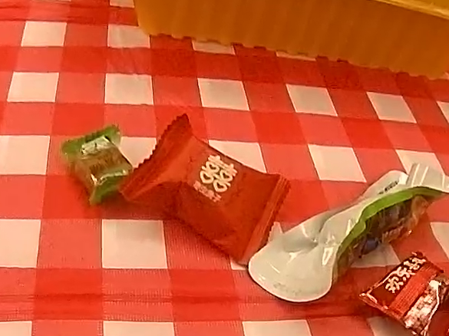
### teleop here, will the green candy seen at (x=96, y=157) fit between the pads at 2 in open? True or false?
true

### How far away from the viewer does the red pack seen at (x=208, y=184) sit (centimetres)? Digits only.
24.1

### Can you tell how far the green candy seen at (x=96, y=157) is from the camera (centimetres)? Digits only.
25.5

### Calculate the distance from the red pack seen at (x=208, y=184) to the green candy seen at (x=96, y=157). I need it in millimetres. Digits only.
56

